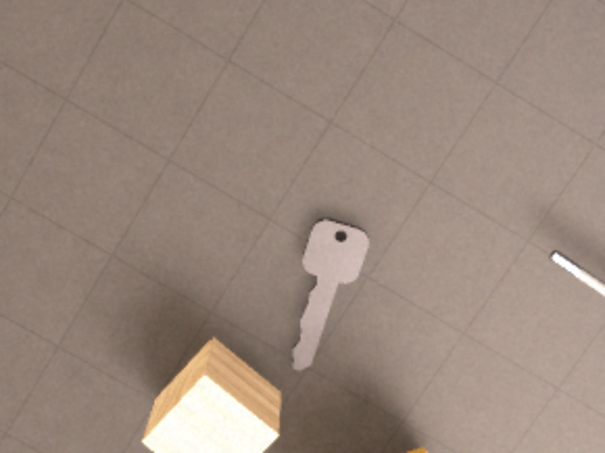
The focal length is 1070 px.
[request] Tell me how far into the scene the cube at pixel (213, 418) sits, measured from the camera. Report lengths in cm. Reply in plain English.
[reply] It's about 33.7 centimetres away.
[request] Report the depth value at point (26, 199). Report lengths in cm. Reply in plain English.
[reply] It's about 34.8 centimetres away.
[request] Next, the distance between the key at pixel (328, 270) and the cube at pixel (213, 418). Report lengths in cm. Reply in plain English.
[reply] Roughly 6.0 centimetres in a straight line.
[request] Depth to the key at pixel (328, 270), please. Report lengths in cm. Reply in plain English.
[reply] Roughly 35.1 centimetres.
